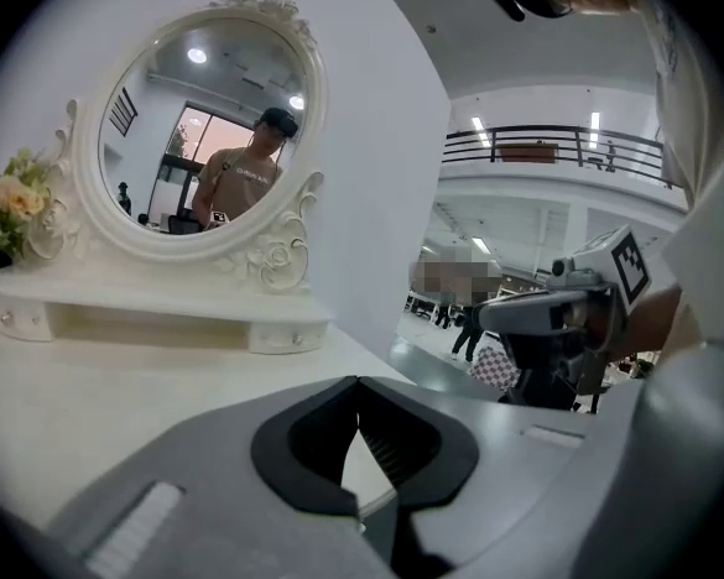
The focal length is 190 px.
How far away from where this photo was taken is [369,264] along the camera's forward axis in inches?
27.35

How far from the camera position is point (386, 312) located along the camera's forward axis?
86.6 centimetres

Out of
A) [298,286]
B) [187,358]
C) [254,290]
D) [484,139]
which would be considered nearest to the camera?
[187,358]

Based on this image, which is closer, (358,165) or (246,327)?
(246,327)

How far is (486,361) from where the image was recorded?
2404mm

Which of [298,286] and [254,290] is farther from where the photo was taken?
[298,286]

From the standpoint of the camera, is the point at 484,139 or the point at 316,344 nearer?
the point at 316,344

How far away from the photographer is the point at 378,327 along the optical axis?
2.789ft

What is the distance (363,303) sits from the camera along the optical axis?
73.2 centimetres

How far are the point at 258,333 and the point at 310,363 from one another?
0.410ft

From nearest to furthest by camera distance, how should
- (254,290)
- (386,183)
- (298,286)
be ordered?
(254,290) < (298,286) < (386,183)

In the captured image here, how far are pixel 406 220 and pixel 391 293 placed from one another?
0.335 metres

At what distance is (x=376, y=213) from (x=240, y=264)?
0.479m

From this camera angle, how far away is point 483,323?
149 millimetres

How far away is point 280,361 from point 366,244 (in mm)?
475

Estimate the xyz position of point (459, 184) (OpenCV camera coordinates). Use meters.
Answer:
(1.631, -1.734, 2.672)

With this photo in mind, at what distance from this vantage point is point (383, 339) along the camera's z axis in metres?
0.915

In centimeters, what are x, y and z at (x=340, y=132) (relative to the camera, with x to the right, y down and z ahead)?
(-6.0, -46.5, 45.5)

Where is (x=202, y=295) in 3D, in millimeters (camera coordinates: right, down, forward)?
(-308, 12, 295)

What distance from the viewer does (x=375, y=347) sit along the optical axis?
2.901ft

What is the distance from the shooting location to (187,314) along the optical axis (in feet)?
0.763

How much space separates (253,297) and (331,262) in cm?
26.3

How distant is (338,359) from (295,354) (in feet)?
0.336
